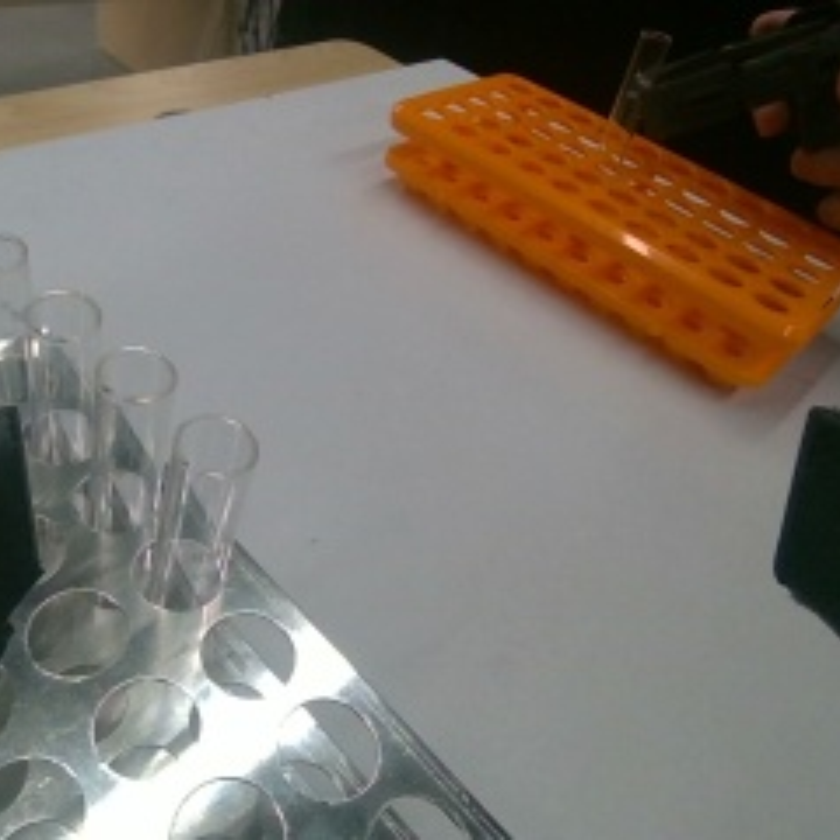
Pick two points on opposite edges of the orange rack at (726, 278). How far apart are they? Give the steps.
True span ~ 23.8 cm
Edge pixels: (396, 108), (820, 331)
Span in pixels = sqrt((820 - 396)**2 + (331 - 108)**2) = 479 px
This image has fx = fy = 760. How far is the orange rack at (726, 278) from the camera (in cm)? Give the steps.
Depth = focal length * true span / span in pixels = 760 * 23.8 / 479 = 37.8 cm
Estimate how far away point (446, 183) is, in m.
0.421
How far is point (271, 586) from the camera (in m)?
0.160
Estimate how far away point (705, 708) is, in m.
0.239
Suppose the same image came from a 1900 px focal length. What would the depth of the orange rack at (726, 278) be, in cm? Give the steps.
Depth = focal length * true span / span in pixels = 1900 * 23.8 / 479 = 94.4 cm
